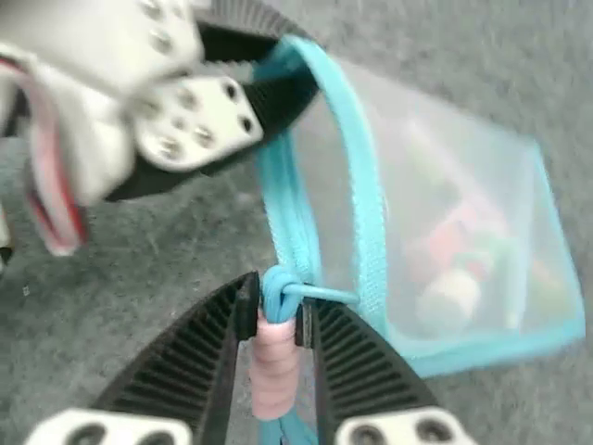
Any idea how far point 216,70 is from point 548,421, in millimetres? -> 320 millimetres
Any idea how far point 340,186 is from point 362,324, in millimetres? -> 163 millimetres
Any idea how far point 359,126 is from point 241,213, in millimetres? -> 131 millimetres
